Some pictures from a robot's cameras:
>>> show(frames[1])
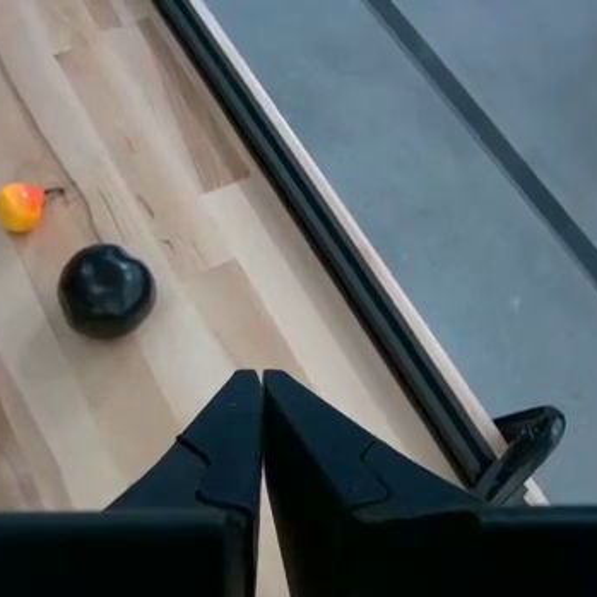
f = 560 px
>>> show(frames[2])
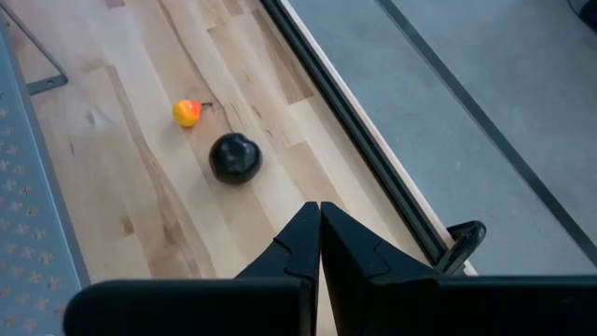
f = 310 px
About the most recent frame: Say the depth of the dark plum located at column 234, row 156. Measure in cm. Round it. 32 cm.
